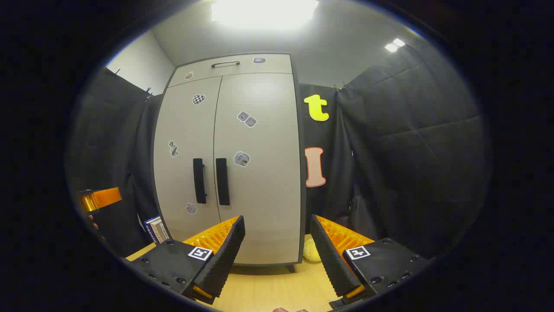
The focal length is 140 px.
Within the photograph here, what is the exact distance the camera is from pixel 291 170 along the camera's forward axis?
0.38 metres

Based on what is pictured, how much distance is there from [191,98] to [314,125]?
0.84m

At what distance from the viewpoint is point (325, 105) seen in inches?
39.43

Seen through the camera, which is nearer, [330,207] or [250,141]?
[250,141]

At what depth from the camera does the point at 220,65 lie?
1.258 ft

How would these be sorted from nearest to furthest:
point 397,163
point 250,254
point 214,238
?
1. point 214,238
2. point 250,254
3. point 397,163

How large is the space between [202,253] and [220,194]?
0.967ft

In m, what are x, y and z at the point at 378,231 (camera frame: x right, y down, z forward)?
(0.612, 0.495, 0.575)

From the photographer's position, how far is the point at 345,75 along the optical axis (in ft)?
3.48

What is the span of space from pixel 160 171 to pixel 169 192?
0.277ft

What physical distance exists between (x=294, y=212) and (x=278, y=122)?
29.0cm

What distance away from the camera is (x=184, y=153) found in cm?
35.3

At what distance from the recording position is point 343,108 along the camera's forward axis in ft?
3.03

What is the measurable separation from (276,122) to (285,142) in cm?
7.0

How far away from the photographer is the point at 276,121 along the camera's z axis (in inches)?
14.98

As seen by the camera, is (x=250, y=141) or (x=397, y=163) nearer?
(x=250, y=141)

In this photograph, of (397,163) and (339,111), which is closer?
(397,163)

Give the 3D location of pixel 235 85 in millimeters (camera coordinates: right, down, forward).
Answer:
(-137, -272, 380)

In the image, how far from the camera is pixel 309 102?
99.6 centimetres

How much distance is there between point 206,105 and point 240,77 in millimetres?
159

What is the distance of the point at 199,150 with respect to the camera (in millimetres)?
358

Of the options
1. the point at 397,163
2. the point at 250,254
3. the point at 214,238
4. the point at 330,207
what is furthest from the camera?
the point at 330,207

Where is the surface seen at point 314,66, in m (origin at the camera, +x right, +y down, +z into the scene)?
(0.378, -1.074, 1.106)
